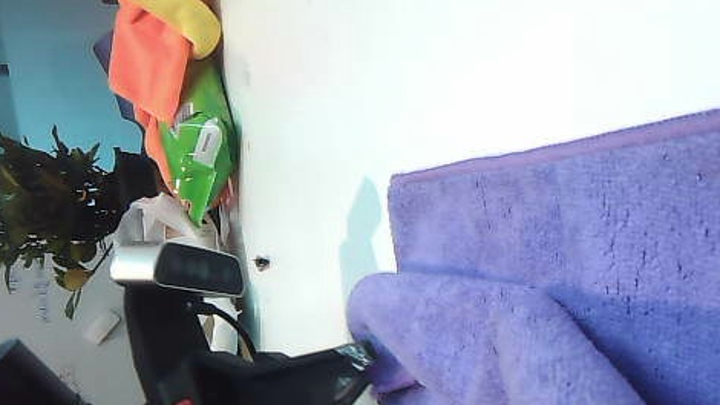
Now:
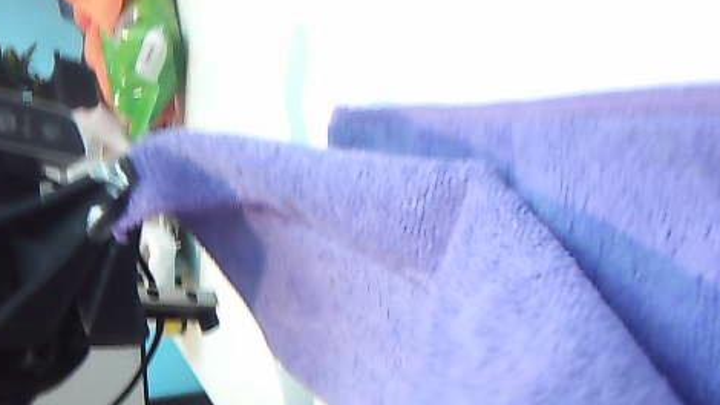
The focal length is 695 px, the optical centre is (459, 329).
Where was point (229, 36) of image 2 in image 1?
[281, 117]
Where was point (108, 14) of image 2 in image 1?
[166, 111]
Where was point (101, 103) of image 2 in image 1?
[162, 190]
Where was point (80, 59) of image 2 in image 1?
[140, 152]
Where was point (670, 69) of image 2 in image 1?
[691, 100]
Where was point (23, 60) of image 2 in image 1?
[89, 158]
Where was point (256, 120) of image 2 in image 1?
[312, 189]
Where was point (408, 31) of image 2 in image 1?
[455, 94]
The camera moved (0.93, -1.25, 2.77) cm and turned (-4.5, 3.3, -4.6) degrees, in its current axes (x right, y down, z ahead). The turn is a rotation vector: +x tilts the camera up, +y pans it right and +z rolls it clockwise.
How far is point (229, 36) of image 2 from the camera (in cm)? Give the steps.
Match in image 1: (281, 117)
Lens distortion: small
Corrected for the turn = (281, 117) rotated by (4.5, -3.3, 4.6) degrees = (253, 36)
Disparity in x = 253 − 229 = 24 px
Pixels from centre = 253 − 459 = -206 px
Depth = (focal length × move right − pixels from centre × move ahead) ÷ disparity = (695 × 0.93 − (-206) × 2.77) ÷ 24 = (646.35 − (-570.62)) ÷ 24 = 1216.97 ÷ 24 = 50.7 cm
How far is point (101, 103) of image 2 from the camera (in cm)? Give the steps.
Match in image 1: (162, 190)
Lens distortion: small
Corrected for the turn = (162, 190) rotated by (4.5, -3.3, 4.6) degrees = (122, 101)
Disparity in x = 122 − 101 = 21 px
Pixels from centre = 122 − 459 = -337 px
Depth = (focal length × move right − pixels from centre × move ahead) ÷ disparity = (695 × 0.93 − (-337) × 2.77) ÷ 21 = (646.35 − (-933.49)) ÷ 21 = 1579.84 ÷ 21 = 75.2 cm
